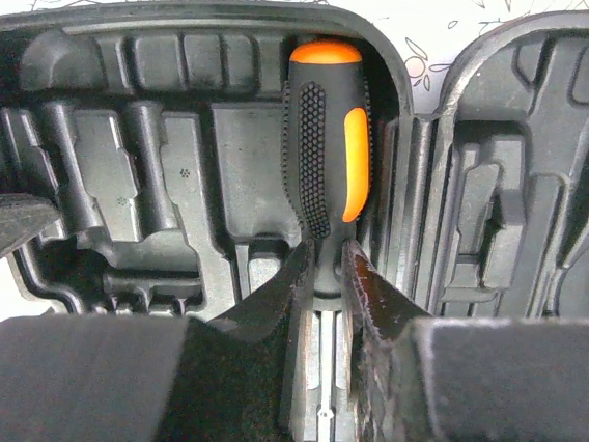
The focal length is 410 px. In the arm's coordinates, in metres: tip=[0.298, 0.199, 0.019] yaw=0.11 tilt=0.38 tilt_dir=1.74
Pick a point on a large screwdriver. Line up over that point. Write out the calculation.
Large screwdriver: pixel (327, 126)
Going straight down, the gripper lands at: (327, 248)
Offset right in the image ≈ 0.000 m
Offset up in the image ≈ 0.048 m
Image right, in the arm's axes = (cos(yaw), sin(yaw)) = (cos(0.11), sin(0.11)) = (0.994, 0.110)
Image up, in the arm's axes = (-sin(yaw), cos(yaw)) = (-0.110, 0.994)
Move = offset right · image right + offset up · image up = 0.000 · (0.994, 0.110) + 0.048 · (-0.110, 0.994) = (-0.005, 0.048) m
Goal = tip + move = (0.298, 0.199) + (-0.005, 0.048) = (0.293, 0.247) m
Length of the move = √((-0.005)² + 0.048²) = 0.048 m
Lined up already (within 0.02 m)? 0.048 ≥ 0.02, so no
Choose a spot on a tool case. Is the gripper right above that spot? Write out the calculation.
Tool case: pixel (510, 208)
Going straight down, the gripper lands at: (327, 248)
Offset right in the image ≈ 0.066 m
Offset up in the image ≈ 0.015 m
Image right, in the arm's axes = (cos(yaw), sin(yaw)) = (cos(0.11), sin(0.11)) = (0.994, 0.110)
Image up, in the arm's axes = (-sin(yaw), cos(yaw)) = (-0.110, 0.994)
Move = offset right · image right + offset up · image up = 0.066 · (0.994, 0.110) + 0.015 · (-0.110, 0.994) = (0.064, 0.022) m
Goal = tip + move = (0.298, 0.199) + (0.064, 0.022) = (0.362, 0.221) m
Length of the move = √(0.064² + 0.022²) = 0.068 m
Lined up (within 0.02 m)? 0.068 ≥ 0.02, so no
